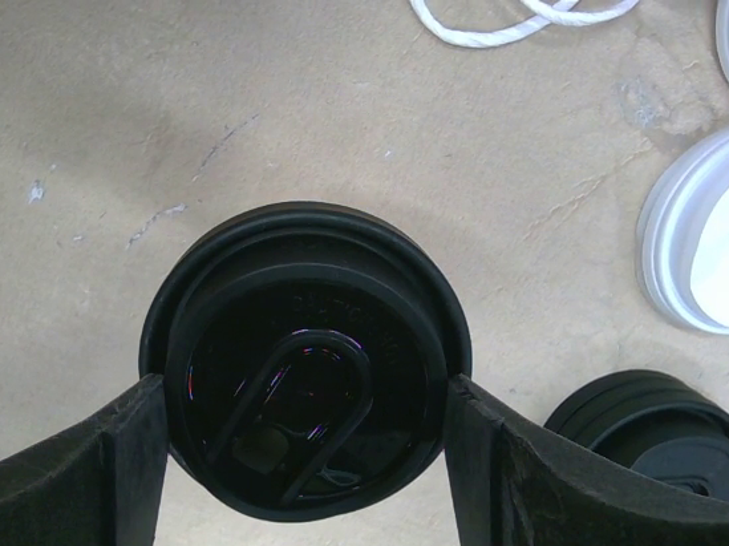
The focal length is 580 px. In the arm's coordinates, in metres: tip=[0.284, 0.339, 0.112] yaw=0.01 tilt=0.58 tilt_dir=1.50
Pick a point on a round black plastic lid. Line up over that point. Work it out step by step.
Round black plastic lid: pixel (308, 342)
Spot straight below the gripper: (307, 387)
Error right in the picture: about 0.000 m
Error up in the picture: about 0.016 m
Picture right, in the arm's axes = (cos(yaw), sin(yaw)) = (cos(0.01), sin(0.01)) = (1.000, 0.010)
Picture up, in the arm's axes = (-sin(yaw), cos(yaw)) = (-0.010, 1.000)
Move = error right * picture right + error up * picture up = 0.000 * (1.000, 0.010) + 0.016 * (-0.010, 1.000) = (0.000, 0.016) m
New position = tip + move = (0.284, 0.339) + (0.000, 0.016) = (0.284, 0.355) m
Distance to move = sqrt(0.000^2 + 0.016^2) = 0.016 m
Already lined up (within 0.02 m)? 0.016 < 0.02, so yes
